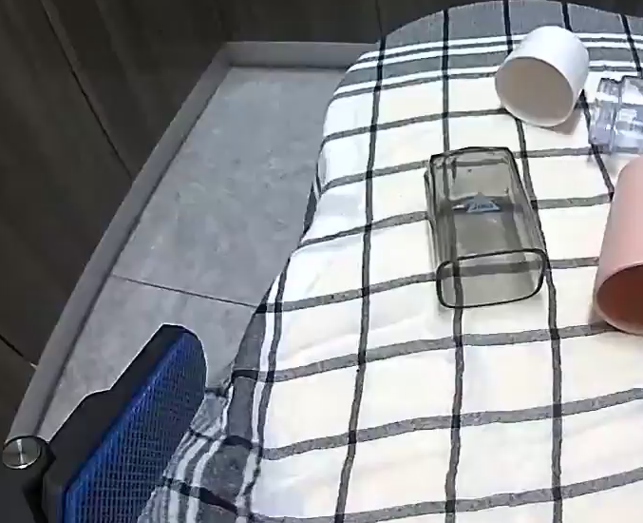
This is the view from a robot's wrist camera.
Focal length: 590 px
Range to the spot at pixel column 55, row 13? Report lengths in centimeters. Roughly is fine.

It's about 81 centimeters away.

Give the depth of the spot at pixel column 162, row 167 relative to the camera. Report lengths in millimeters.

I'd estimate 1213 millimeters.

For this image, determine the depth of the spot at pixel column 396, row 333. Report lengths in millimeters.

Somewhere near 372 millimeters.

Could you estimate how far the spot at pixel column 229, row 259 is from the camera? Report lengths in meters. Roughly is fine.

Estimated at 1.08 meters.

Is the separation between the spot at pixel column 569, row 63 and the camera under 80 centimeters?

Yes.

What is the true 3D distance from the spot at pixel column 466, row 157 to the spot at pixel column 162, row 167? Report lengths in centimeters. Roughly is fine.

Estimated: 95 centimeters.

